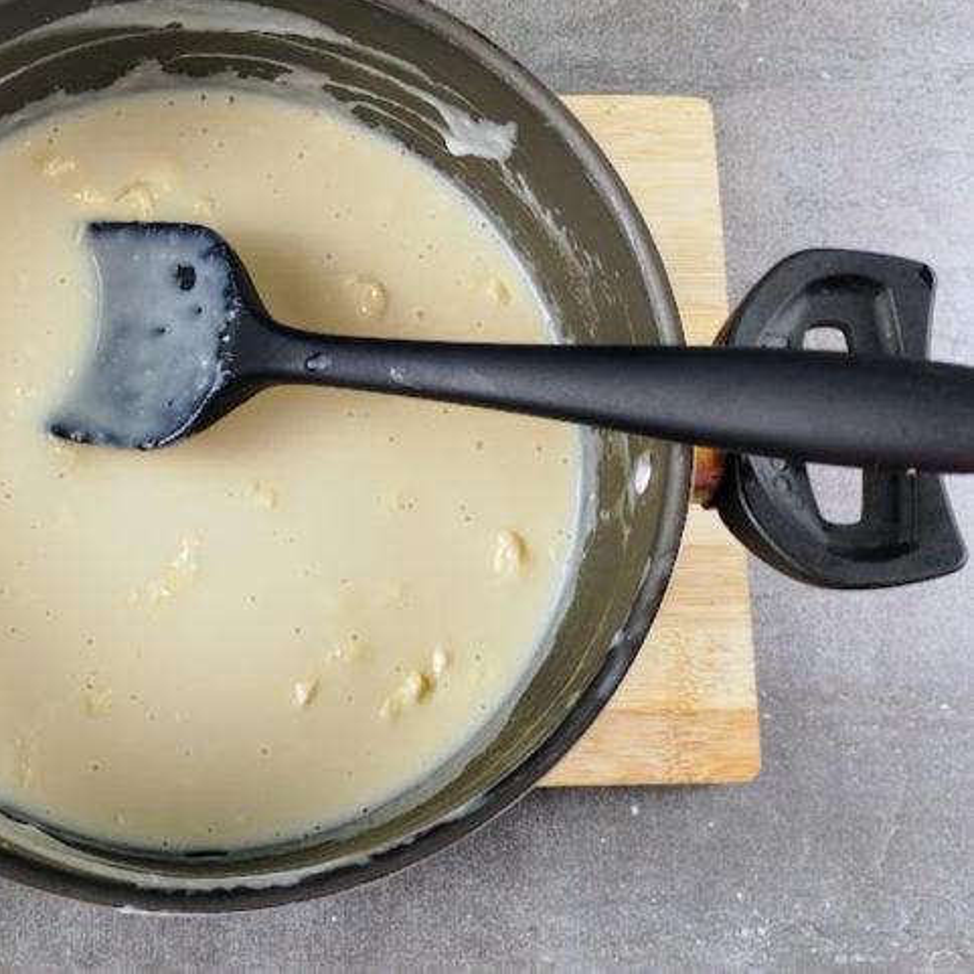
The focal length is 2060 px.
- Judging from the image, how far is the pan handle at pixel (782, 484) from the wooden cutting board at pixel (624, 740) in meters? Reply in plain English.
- The direct distance between the pan handle at pixel (782, 484) and the wooden cutting board at pixel (624, 740) works out to 0.114 m.
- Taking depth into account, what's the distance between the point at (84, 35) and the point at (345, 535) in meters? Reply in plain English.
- Taking depth into account, the point at (84, 35) and the point at (345, 535) are 0.155 m apart.
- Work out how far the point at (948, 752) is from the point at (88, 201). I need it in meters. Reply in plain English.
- The distance from the point at (948, 752) to the point at (88, 201) is 0.324 m.
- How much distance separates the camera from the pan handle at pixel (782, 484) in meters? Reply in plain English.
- Relative to the camera, the pan handle at pixel (782, 484) sits at a depth of 0.517 m.
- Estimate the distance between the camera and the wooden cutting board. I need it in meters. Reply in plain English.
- Relative to the camera, the wooden cutting board sits at a depth of 0.597 m.
